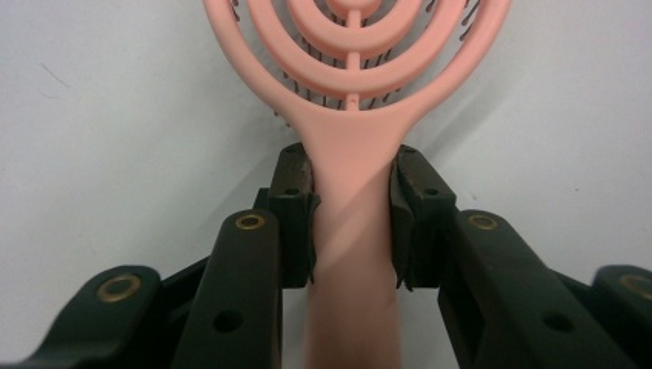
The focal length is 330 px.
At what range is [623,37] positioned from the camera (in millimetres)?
113

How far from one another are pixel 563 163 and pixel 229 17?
111mm

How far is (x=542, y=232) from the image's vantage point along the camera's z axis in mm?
108

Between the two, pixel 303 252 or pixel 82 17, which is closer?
pixel 303 252

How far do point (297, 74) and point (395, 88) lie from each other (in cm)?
2.6

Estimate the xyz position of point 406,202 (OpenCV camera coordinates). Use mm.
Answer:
(20, 4, 81)

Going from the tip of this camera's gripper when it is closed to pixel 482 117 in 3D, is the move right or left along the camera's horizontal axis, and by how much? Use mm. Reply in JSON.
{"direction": "right", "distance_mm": 42}

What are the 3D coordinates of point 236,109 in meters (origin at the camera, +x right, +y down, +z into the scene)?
(-0.030, -0.025, 0.112)

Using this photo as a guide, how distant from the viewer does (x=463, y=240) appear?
6.9cm

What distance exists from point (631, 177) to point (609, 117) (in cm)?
2.1

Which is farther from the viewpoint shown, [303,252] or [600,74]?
[600,74]

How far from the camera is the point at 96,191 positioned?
0.361 feet

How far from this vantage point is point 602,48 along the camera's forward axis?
4.44 inches

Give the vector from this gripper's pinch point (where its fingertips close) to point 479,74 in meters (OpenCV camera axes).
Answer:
(0.042, -0.039, 0.001)

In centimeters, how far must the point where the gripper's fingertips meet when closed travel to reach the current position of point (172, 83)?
7.2

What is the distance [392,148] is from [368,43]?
0.028 m

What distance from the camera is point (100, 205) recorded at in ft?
0.360

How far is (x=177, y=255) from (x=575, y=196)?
13.2cm

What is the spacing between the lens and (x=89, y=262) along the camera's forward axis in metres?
0.108

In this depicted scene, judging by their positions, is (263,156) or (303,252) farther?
(263,156)

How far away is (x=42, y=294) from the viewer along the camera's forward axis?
10.8 centimetres

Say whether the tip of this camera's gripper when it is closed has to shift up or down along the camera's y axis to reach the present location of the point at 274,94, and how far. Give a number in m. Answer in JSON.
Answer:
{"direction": "up", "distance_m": 0.025}

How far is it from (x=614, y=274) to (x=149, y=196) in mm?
123

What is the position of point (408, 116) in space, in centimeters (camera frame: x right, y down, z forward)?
(2.1, -1.8, 8.7)

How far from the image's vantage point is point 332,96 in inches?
3.50
